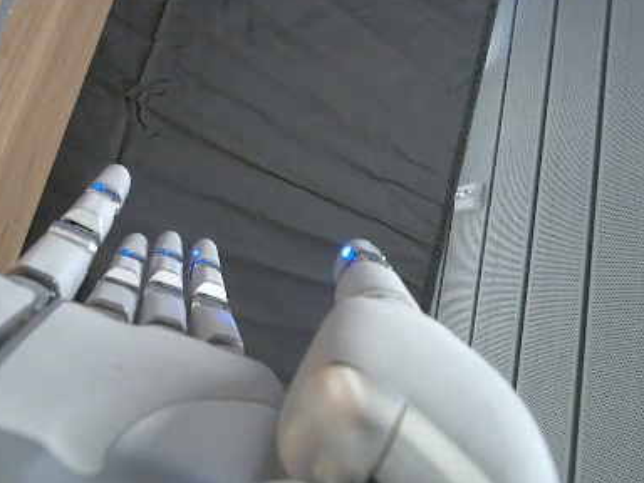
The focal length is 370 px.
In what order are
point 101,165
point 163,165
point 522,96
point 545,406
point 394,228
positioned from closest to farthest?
1. point 101,165
2. point 163,165
3. point 394,228
4. point 545,406
5. point 522,96

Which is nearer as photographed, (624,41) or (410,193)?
(410,193)

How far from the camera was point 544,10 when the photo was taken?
2010 mm

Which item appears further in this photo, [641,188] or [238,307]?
[641,188]

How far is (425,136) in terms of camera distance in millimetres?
982

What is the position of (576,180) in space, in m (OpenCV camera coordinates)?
(0.910, -0.214, 1.644)

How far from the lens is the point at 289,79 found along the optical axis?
78.4 centimetres

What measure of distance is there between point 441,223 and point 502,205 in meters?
0.979

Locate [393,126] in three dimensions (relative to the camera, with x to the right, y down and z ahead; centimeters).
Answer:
(15.5, -25.1, 93.2)

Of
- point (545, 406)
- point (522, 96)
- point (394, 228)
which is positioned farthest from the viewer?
point (522, 96)

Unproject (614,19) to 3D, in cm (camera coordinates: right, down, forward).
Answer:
(108.5, -79.5, 172.2)

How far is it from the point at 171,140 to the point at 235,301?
0.301 meters

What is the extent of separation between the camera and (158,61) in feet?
2.023

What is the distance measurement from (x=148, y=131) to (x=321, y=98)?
1.276ft

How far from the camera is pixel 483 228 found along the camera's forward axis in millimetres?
1887

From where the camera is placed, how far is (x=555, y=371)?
1.479 m

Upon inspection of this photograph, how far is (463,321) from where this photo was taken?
5.884 ft

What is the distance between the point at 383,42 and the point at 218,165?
0.498 m

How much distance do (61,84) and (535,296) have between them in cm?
167.5

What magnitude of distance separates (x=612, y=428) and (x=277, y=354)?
1112 mm

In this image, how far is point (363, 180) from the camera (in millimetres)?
883

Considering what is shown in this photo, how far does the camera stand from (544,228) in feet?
5.519

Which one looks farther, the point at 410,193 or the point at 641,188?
the point at 641,188
